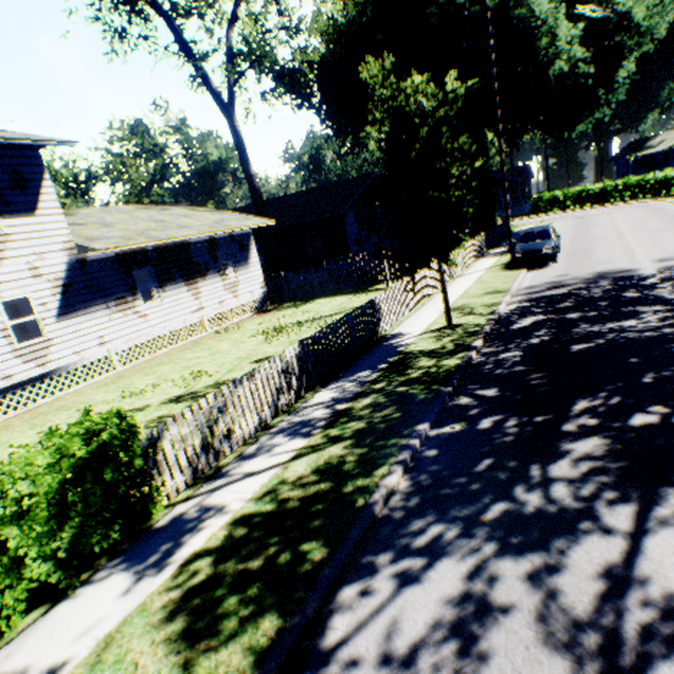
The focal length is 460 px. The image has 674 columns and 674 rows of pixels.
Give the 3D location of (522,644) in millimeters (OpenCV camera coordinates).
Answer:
(1621, 2687, 3789)

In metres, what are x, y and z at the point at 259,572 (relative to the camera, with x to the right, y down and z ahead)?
(-0.89, 2.77, 5.32)

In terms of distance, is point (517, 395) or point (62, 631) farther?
point (517, 395)

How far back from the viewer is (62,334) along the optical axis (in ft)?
54.6

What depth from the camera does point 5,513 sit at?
5.43 metres

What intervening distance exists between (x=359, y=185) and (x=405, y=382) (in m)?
24.8

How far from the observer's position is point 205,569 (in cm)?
560

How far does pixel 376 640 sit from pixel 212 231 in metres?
19.8

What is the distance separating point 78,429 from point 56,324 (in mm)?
11290

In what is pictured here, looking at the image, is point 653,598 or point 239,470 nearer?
point 653,598

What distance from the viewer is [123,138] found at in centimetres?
6082

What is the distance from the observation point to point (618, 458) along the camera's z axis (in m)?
5.97

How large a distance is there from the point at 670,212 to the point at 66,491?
124 feet

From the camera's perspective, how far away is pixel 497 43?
30.4 metres

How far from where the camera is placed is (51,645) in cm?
499

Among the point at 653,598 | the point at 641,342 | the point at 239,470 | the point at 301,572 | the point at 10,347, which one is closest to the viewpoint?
the point at 653,598

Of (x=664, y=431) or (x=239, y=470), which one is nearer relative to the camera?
(x=664, y=431)

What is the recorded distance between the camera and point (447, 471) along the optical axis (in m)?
6.65

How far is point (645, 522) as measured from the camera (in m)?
4.78

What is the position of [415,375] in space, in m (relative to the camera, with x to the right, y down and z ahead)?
(1.86, 0.91, 10.59)

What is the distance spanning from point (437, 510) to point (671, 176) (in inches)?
2016

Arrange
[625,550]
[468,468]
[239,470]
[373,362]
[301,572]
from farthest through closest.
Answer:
[373,362], [239,470], [468,468], [301,572], [625,550]

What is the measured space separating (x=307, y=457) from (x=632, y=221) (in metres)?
32.4
